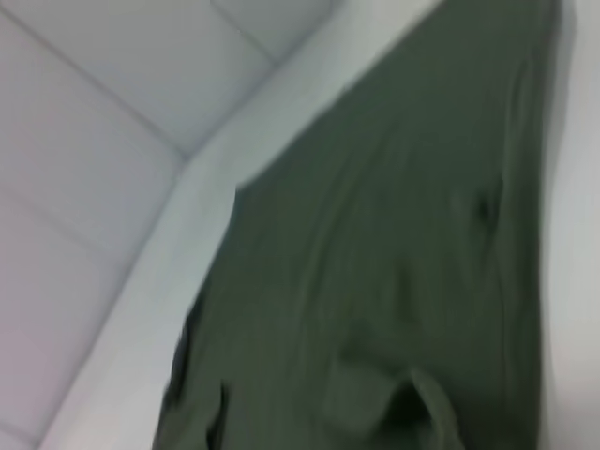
**What's farther from the viewpoint: the spot at (x=82, y=428) or the spot at (x=218, y=318)?**
spot at (x=82, y=428)

**Farther one, the spot at (x=352, y=432) or the spot at (x=223, y=94)?**
spot at (x=223, y=94)

**From this vantage point, how far off is the spot at (x=513, y=24), in cm? Just the number.**
48.7

**Determine the distance from the spot at (x=352, y=432) to the spot at (x=223, y=94). Give it in cm. Just the number.**
110.9

**Taking depth into account, what's the distance between the spot at (x=513, y=24) and the spot at (x=36, y=61), in cm? Just the number.**
113.8

